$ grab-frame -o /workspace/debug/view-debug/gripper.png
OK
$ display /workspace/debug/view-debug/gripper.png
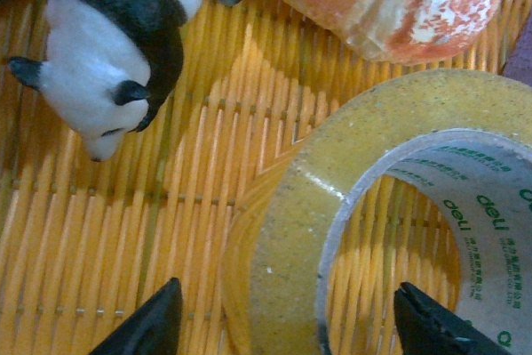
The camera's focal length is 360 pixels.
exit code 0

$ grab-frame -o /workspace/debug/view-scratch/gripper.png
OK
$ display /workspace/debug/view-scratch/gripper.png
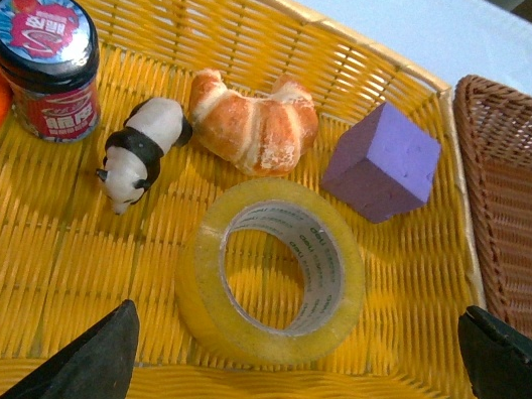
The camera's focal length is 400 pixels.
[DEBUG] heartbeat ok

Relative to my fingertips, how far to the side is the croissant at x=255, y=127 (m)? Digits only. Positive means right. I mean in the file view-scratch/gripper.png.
-0.011
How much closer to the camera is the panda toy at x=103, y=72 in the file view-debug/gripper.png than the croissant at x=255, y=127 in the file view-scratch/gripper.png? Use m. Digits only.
0.184
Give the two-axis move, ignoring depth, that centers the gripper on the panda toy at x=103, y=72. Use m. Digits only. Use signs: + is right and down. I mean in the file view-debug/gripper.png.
(-0.043, -0.058)
